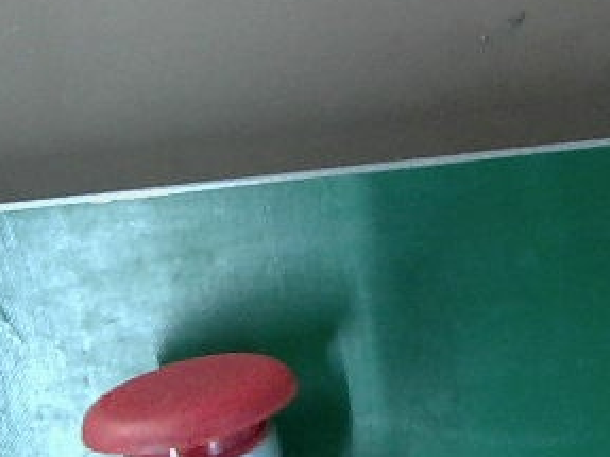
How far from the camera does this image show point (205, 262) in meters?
0.20

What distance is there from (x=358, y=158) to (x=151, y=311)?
0.267ft

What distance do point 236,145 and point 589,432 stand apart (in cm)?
12.5

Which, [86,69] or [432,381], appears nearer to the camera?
[432,381]

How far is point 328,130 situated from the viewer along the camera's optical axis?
265 millimetres

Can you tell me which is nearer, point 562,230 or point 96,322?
point 562,230

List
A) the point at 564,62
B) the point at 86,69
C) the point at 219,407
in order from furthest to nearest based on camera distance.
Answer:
the point at 86,69
the point at 564,62
the point at 219,407

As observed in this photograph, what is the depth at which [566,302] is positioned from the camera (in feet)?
0.62

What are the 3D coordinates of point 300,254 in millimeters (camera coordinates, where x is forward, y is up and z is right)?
(199, -5, -1)

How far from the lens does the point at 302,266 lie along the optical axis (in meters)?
0.20

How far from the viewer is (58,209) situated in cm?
20.7

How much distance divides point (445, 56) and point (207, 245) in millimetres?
92

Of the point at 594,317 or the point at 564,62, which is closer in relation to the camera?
the point at 594,317

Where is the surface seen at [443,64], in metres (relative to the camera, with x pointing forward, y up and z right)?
(0.257, 0.043, 0.036)

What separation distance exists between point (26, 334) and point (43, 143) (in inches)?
3.27

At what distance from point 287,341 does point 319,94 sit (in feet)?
0.28

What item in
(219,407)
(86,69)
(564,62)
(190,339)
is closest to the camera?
(219,407)

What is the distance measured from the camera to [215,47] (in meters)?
0.27

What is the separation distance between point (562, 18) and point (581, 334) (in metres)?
0.10

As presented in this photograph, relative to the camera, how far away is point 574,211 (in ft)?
0.61

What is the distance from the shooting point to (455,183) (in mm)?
191

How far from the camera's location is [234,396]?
18.8cm

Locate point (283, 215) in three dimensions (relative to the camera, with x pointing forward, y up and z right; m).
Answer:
(0.198, 0.003, -0.004)
